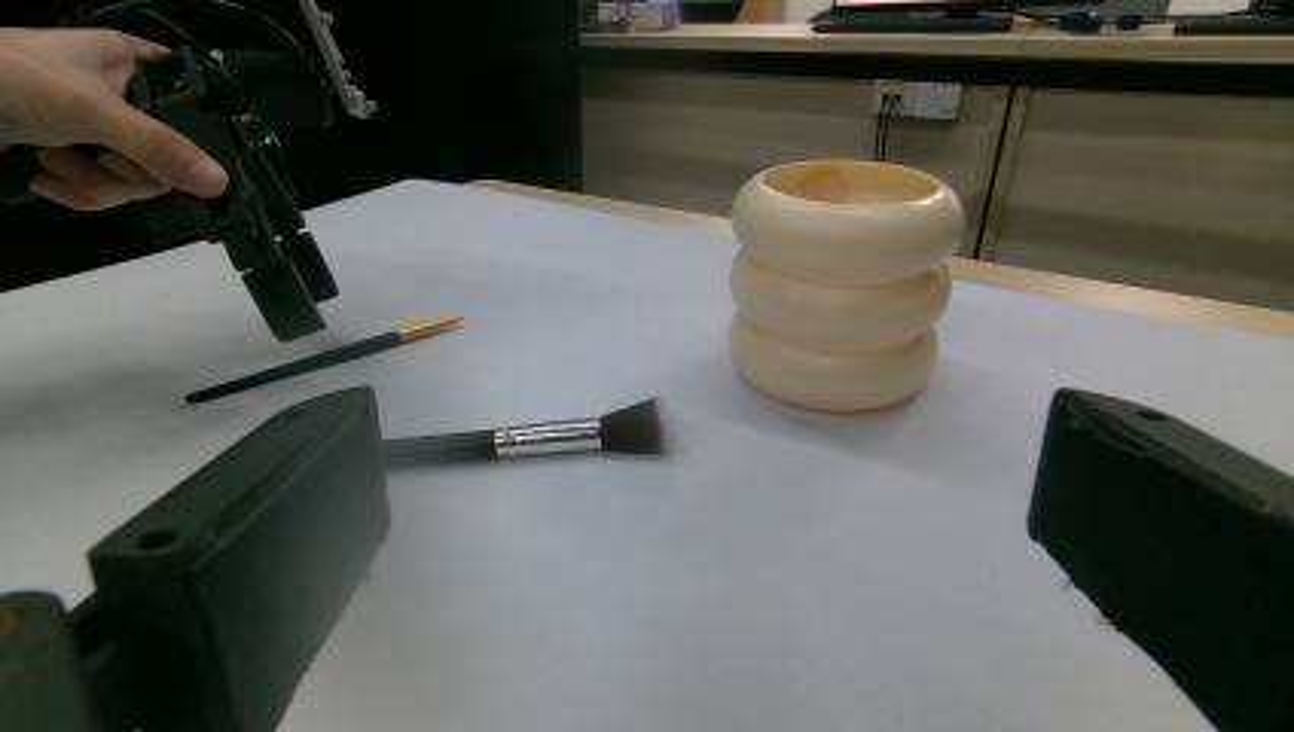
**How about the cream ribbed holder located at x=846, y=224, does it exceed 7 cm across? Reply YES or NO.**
YES

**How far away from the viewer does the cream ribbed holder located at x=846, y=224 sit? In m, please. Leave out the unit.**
0.27

